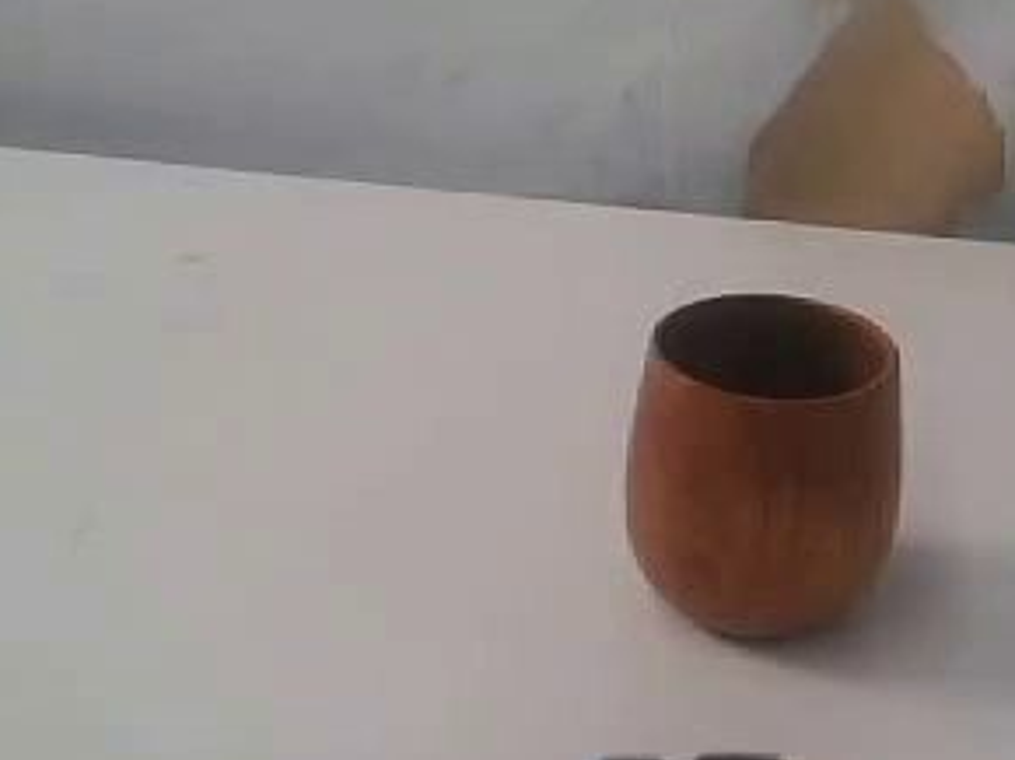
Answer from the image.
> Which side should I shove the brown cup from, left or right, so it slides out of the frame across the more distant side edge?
right
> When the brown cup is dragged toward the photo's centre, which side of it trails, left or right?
right
